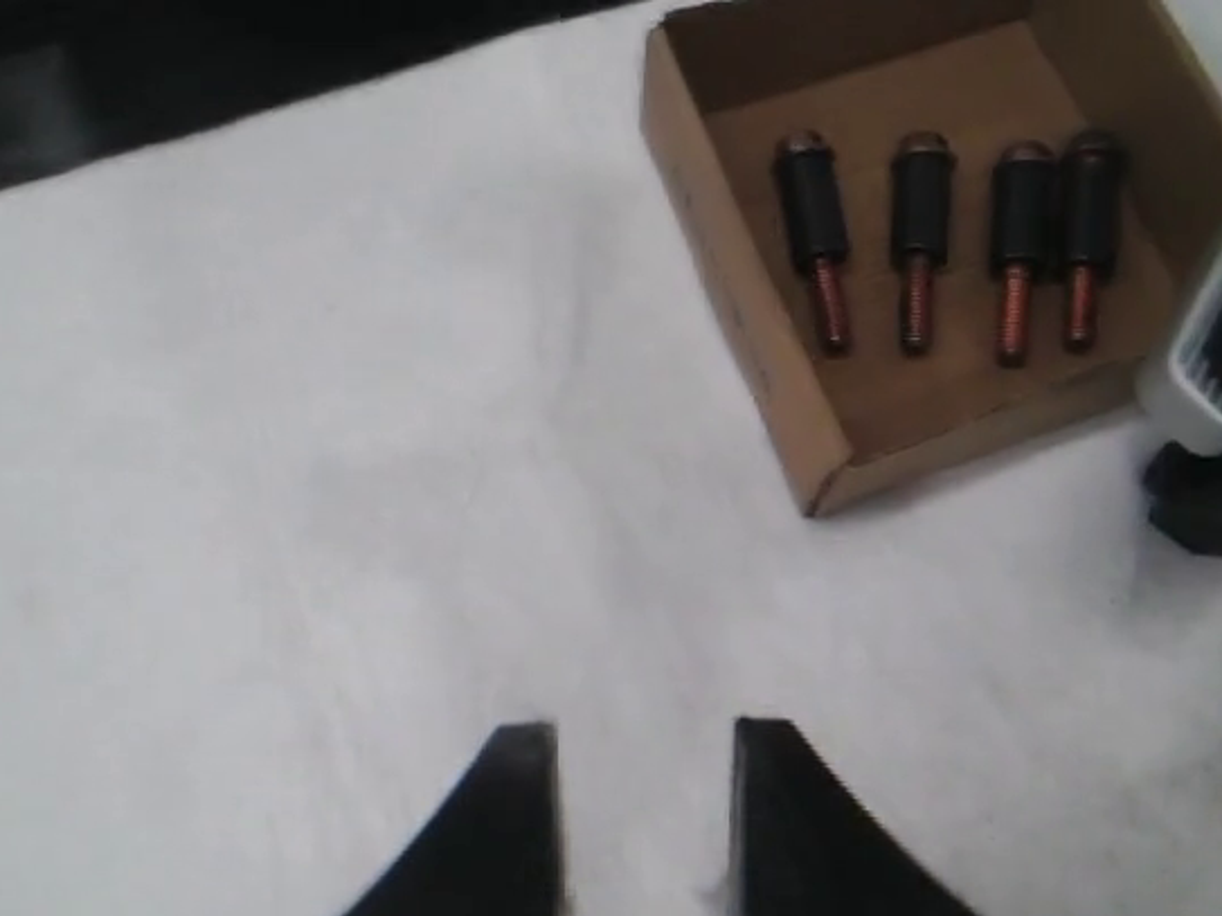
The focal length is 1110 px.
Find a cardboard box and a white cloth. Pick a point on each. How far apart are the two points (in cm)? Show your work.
Cardboard box: pixel (734, 295), depth ≈ 32.2 cm
White cloth: pixel (253, 498), depth ≈ 30.8 cm
Gap across the image ≈ 14.7 cm
Depth gap = 32.2 − 30.8 = 1.4 cm
Distance = √(gap across the image² + depth gap²) = √(14.7² + 1.4²) = 14.8 cm
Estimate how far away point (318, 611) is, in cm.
30.5
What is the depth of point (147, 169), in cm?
32.0
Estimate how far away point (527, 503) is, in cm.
31.9
